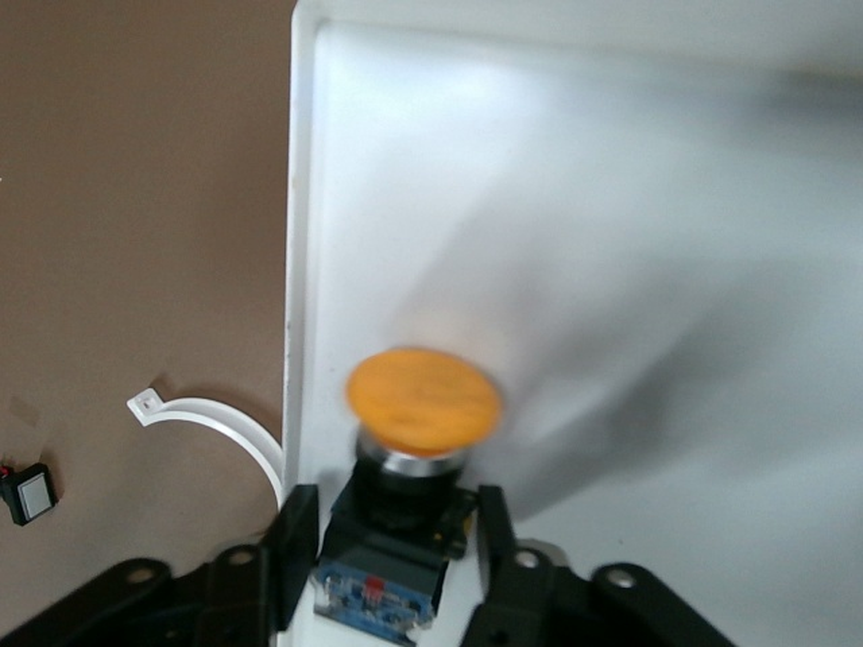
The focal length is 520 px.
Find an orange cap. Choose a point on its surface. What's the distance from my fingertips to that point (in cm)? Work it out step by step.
Where the fingertips would meet: pixel (400, 515), depth ~ 16.4 cm
Orange cap: pixel (424, 403), depth ~ 14.7 cm
Forward = object depth - fingertip depth = 14.7 - 16.4 = -1.7 cm
Right of the fingertips ~ 0.8 cm
Down from the fingertips ~ -3.8 cm
Straight-line distance = sqrt(forward**2 + right**2 + down**2) = sqrt((-1.7)**2 + 0.8**2 + (-3.8)**2) = 4.2 cm
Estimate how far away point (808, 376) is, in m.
0.144
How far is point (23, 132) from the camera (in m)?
0.385
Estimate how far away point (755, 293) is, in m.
0.140
